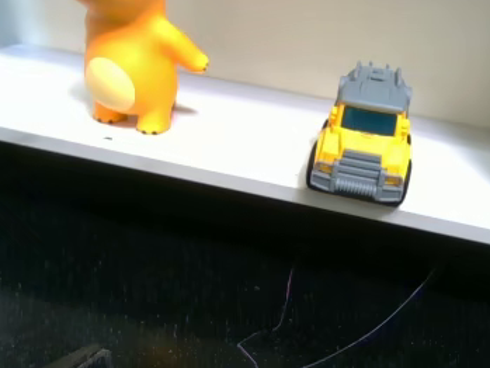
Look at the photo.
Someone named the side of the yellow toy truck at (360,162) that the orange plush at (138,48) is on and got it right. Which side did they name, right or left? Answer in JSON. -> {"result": "left"}
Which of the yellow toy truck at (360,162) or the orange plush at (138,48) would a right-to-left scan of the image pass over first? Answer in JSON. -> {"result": "the yellow toy truck"}
